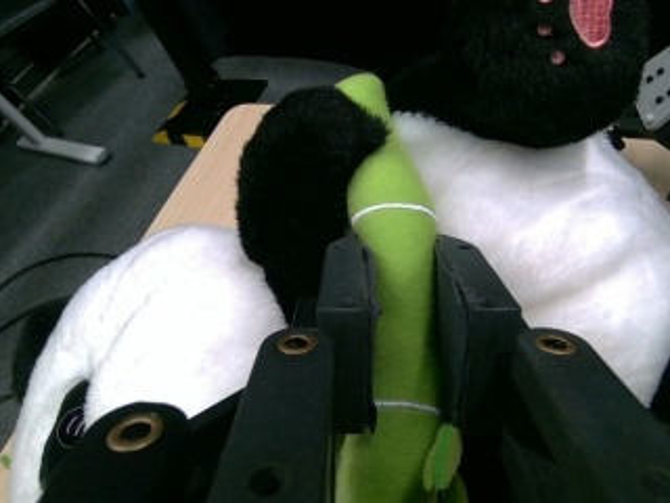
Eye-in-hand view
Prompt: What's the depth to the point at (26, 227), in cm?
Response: 164.6 cm

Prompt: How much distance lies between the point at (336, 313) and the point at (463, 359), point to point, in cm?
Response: 2.4 cm

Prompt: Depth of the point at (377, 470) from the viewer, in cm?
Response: 8.8 cm

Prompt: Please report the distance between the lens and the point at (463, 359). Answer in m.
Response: 0.078 m

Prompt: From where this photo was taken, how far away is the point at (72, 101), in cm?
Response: 210.2 cm

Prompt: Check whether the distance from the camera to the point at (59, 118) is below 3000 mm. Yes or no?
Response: yes

